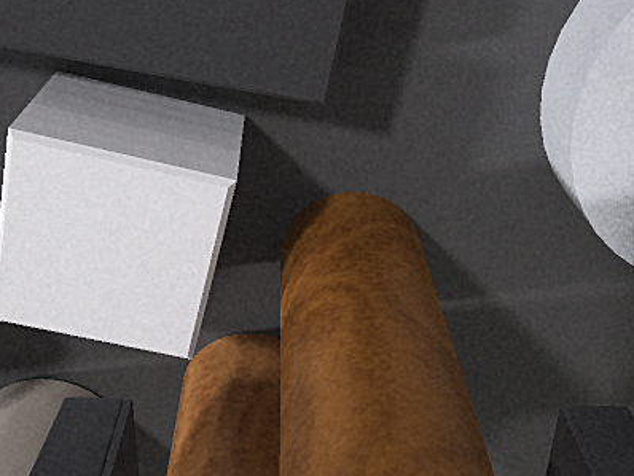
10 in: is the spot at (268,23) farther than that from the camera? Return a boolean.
false

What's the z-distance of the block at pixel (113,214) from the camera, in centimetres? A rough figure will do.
13

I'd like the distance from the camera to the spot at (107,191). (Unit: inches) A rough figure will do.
5

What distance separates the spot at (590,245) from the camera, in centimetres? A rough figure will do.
18

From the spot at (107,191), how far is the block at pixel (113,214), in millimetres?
4

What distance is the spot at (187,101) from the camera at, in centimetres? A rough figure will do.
16

